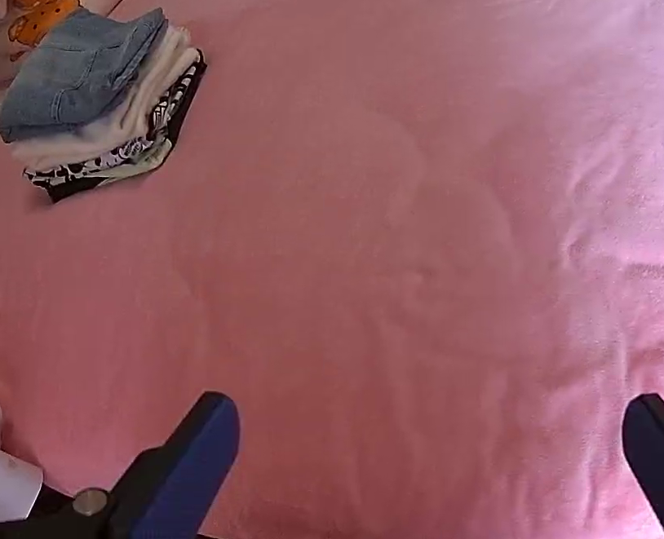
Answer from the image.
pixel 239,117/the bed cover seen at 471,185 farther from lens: pixel 239,117
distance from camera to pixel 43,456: 47.3 cm
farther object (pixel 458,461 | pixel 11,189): pixel 11,189
